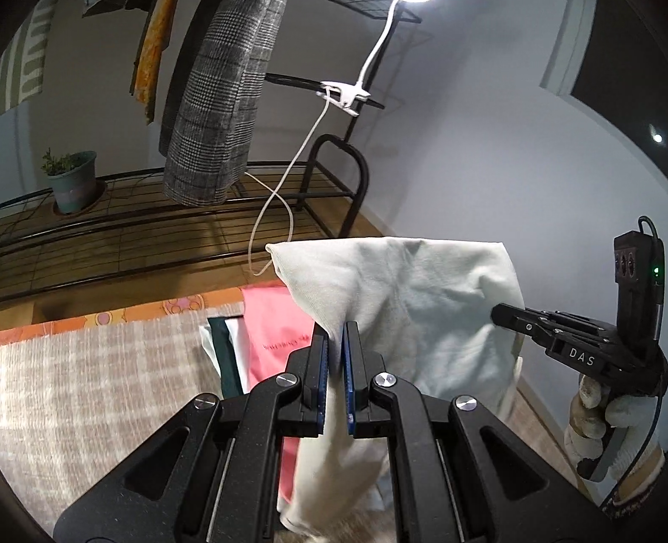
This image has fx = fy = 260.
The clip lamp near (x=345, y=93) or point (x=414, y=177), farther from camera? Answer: That's point (x=414, y=177).
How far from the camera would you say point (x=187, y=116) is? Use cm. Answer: Looks like 30.0 cm.
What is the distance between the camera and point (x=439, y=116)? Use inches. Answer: 31.1 in from the camera.
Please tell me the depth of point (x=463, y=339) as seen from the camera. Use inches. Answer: The camera is 7.8 in from point (x=463, y=339).
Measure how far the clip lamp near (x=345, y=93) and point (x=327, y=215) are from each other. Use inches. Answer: Somewhere around 28.0 in.
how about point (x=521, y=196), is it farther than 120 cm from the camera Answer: no
